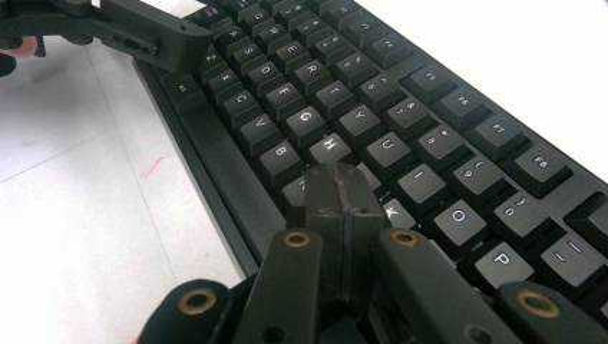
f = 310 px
I want to know how far the spot at (x=339, y=86) is from the camera.
roughly 14.6 cm
I want to know how far the keyboard near (x=430, y=108) is from the camera.
roughly 13.9 cm
I want to know how far the spot at (x=541, y=132) is from the camera.
roughly 15.0 cm
I want to know how far the spot at (x=136, y=278) is from the camera.
roughly 13.2 cm
I want to know how far the spot at (x=221, y=195) is from the camera.
roughly 13.2 cm
I want to know how far the spot at (x=131, y=187) is from the camera.
roughly 15.5 cm
Which is the closer of the two, the spot at (x=519, y=92) or the spot at (x=448, y=35)?
the spot at (x=519, y=92)
